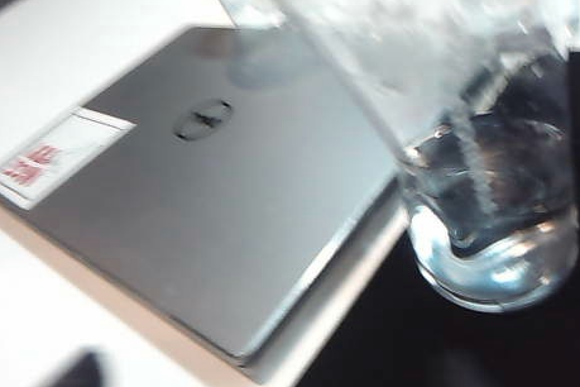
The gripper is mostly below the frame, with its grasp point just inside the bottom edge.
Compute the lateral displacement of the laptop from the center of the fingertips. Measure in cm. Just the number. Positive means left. +6.1
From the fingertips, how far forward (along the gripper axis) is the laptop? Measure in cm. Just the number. 21.1
